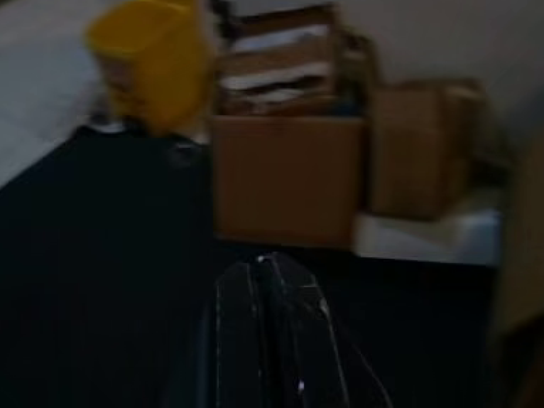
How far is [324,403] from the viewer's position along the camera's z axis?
0.069 metres

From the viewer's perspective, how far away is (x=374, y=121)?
93.5 cm

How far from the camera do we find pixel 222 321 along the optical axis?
3.25 inches

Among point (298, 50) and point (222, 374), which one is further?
point (298, 50)

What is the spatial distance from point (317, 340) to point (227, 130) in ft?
2.979

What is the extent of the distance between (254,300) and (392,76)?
3.513 ft

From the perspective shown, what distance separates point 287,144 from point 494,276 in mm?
412

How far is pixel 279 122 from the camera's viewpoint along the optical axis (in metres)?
0.947

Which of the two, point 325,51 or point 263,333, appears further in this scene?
point 325,51

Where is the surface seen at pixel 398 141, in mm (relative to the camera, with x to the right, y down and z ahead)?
(195, -98, 926)

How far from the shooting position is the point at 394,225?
0.989 metres

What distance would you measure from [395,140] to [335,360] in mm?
879

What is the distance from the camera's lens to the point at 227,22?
1.040 metres

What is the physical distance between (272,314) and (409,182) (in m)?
0.893

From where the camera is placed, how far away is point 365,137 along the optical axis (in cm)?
94.8

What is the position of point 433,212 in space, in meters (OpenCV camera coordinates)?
(0.257, 0.014, 0.956)

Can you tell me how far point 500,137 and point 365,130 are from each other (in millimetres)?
278

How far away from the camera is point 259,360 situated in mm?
74

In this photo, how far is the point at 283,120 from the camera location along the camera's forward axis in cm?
94.3

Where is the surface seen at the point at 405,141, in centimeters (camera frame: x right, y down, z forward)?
(20.6, -9.7, 92.3)
